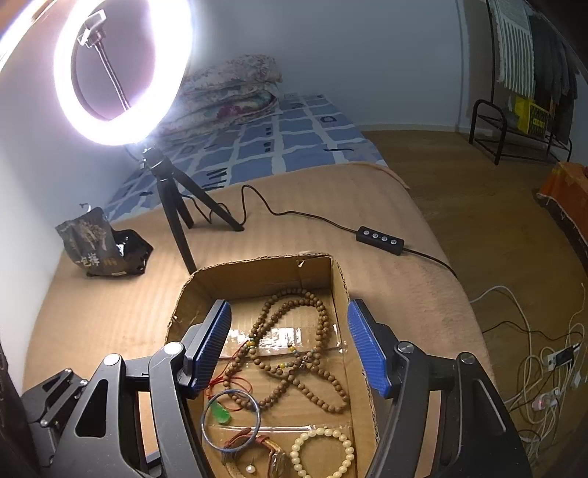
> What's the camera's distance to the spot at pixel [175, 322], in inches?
8.0 in.
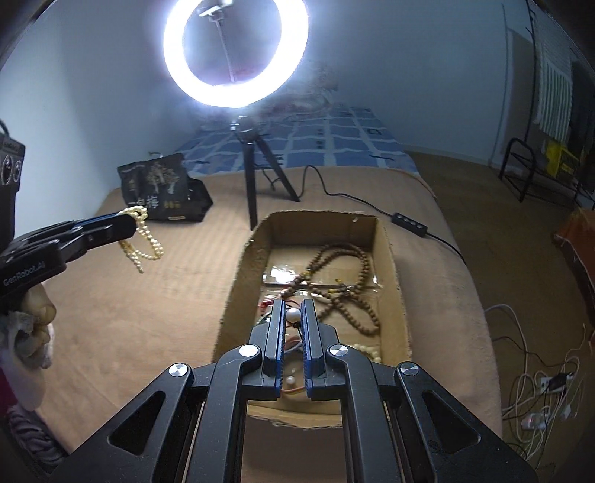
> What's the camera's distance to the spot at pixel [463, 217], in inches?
35.2 in.
